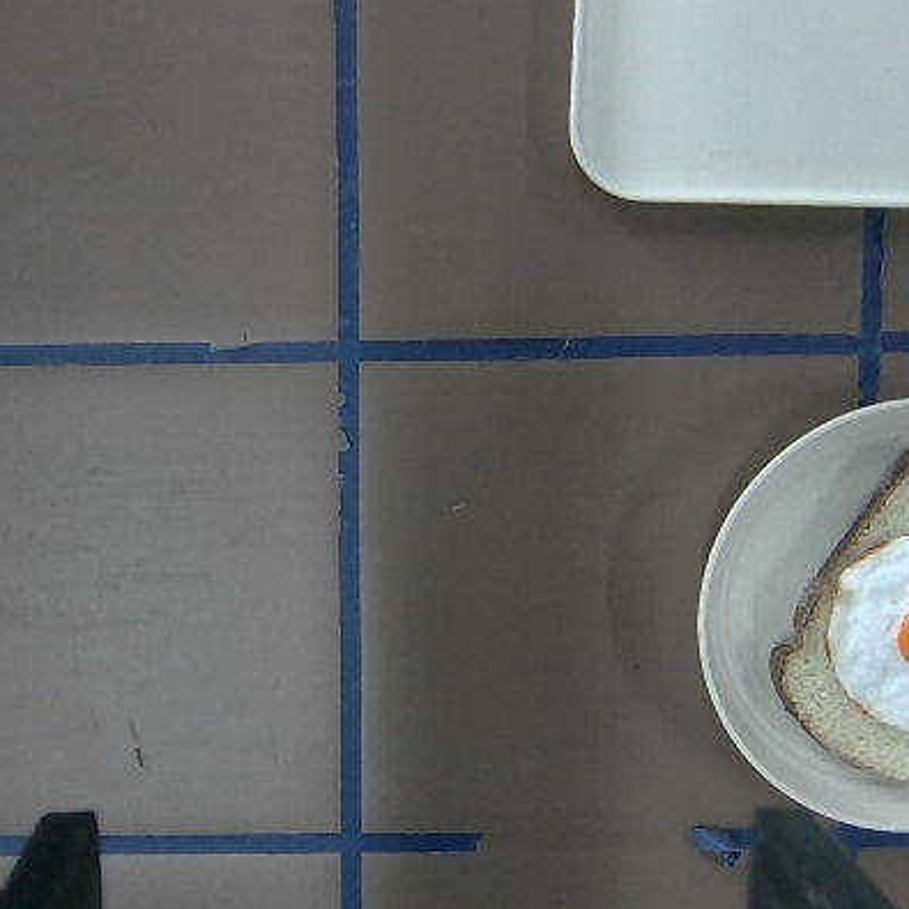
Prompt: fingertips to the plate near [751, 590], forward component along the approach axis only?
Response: 335 millimeters or so.

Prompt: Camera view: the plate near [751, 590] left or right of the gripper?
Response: Right, that's it.

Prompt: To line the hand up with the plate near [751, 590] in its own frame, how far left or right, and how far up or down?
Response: Move 179 millimeters right and 43 millimeters down.

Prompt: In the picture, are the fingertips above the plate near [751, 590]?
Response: No.

